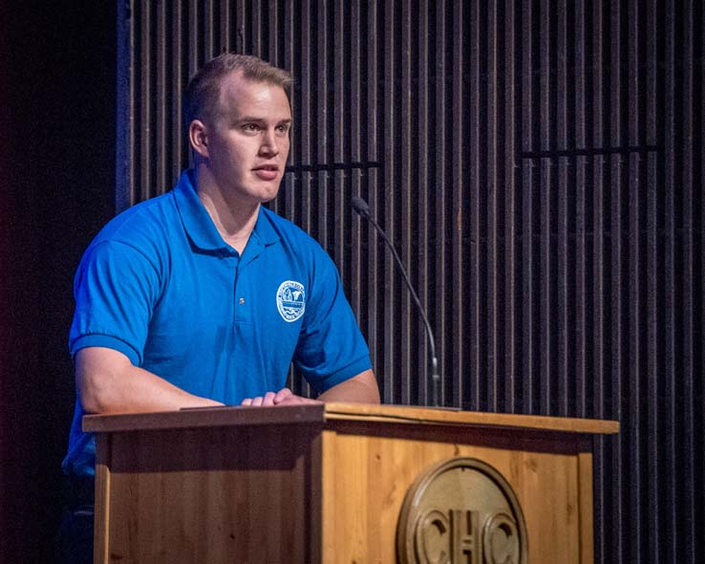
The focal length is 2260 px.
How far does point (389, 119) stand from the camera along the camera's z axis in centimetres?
829

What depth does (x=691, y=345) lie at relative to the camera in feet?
25.0

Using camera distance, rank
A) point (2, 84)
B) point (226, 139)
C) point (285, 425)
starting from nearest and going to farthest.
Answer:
point (285, 425) < point (226, 139) < point (2, 84)

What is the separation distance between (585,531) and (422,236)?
2.60 meters

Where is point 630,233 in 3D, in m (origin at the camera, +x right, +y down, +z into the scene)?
(0.96, -0.17, 7.80)

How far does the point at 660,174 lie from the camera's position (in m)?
7.80

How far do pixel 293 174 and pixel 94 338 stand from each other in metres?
2.95

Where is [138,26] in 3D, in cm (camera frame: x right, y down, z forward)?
(-84, -100, 880)

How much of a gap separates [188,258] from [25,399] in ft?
6.72

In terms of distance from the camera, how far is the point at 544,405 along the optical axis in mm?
7898

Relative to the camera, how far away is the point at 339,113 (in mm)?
8437

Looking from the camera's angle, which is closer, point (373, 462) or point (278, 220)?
point (373, 462)

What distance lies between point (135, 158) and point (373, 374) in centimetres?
153

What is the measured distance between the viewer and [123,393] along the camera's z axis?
548 centimetres

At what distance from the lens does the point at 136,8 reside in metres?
8.80

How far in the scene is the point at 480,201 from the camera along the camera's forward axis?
8086mm

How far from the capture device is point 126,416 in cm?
480

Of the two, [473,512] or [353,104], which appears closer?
[473,512]

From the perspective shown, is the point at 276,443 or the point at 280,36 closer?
the point at 276,443

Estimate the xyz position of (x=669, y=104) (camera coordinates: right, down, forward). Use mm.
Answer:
(1089, -609, 7758)

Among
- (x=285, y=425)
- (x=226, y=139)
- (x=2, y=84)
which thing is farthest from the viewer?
(x=2, y=84)

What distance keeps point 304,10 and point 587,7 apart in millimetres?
1153

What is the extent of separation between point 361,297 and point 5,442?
4.61 ft
